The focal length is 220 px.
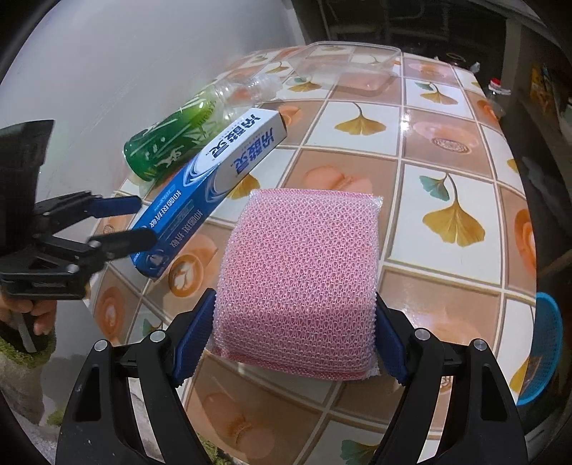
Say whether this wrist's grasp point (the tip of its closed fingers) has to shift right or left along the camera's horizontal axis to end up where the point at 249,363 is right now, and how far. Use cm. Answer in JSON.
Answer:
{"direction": "left", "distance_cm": 2.4}

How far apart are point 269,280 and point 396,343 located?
6.3 cm

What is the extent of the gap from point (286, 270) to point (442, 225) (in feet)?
0.387

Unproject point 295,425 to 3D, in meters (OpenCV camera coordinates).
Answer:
(0.002, 0.118, 0.099)

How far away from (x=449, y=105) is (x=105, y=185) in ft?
1.884

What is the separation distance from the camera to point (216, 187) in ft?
0.618

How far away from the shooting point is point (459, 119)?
0.174 meters

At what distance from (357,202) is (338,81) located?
257 mm

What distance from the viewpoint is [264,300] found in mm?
97

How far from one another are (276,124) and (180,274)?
0.563ft

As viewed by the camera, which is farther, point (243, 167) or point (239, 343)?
point (243, 167)

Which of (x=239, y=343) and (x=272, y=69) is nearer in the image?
(x=239, y=343)

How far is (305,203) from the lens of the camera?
0.403 ft

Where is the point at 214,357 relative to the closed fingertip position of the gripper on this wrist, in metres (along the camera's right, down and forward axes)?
(-0.057, 0.050, 0.004)

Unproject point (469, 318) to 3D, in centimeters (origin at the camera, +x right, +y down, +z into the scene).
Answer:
(11.2, 5.3, 9.9)

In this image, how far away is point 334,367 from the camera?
3.34 inches

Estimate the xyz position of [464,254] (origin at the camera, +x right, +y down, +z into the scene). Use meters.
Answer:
(0.120, 0.013, 0.119)

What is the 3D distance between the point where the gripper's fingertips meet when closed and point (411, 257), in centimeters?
8.1

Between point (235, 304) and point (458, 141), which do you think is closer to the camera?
point (235, 304)

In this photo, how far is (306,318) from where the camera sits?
0.294 ft

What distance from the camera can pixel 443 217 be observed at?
13.6cm

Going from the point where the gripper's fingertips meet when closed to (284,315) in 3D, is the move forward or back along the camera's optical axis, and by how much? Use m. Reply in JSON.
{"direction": "back", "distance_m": 0.037}

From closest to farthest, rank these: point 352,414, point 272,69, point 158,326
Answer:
point 352,414 → point 158,326 → point 272,69

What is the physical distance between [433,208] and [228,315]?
0.156 metres

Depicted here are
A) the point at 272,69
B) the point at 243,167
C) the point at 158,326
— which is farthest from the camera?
the point at 272,69

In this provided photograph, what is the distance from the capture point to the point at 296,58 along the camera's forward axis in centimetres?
35.6

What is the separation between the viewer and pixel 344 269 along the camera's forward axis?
98 millimetres
